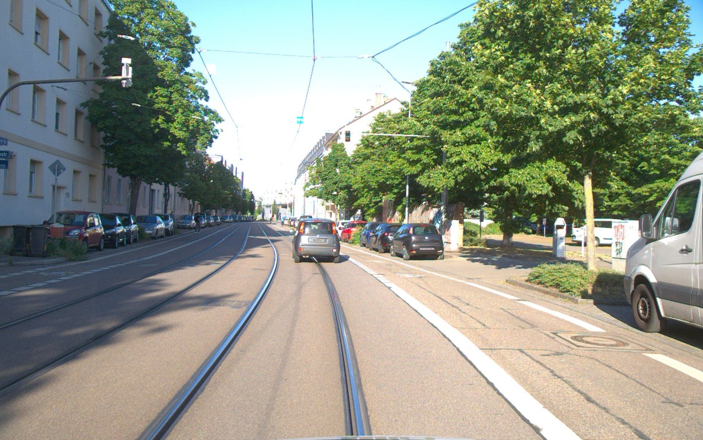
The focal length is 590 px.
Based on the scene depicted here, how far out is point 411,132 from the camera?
33.7 metres

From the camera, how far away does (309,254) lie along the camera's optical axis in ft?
65.7

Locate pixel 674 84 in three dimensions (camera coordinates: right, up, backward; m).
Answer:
(6.31, 2.50, -11.75)

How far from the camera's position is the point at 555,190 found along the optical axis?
2671 cm

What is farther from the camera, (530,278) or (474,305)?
(530,278)

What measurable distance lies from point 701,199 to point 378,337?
441 cm

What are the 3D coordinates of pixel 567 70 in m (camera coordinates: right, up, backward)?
(4.02, 2.65, -11.31)

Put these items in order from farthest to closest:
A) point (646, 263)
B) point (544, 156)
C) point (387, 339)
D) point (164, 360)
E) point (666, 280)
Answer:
point (544, 156)
point (646, 263)
point (666, 280)
point (387, 339)
point (164, 360)

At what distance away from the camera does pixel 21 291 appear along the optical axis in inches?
434

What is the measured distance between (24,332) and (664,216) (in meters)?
8.81

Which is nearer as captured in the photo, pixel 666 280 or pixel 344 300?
pixel 666 280

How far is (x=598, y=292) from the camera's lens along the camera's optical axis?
477 inches

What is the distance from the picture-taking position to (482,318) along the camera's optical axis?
30.4ft

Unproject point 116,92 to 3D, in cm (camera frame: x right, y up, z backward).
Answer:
(-1290, 632, -3166)

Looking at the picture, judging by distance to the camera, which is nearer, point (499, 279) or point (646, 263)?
point (646, 263)

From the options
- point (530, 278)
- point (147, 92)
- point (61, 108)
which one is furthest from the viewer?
point (147, 92)

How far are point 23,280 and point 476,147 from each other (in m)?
18.1

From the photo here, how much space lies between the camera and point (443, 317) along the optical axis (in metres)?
9.26

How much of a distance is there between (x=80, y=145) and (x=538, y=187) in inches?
961

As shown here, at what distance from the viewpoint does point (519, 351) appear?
6.98 m

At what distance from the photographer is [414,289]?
12959 millimetres

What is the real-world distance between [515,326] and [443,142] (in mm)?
19205

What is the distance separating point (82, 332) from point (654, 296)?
792 cm
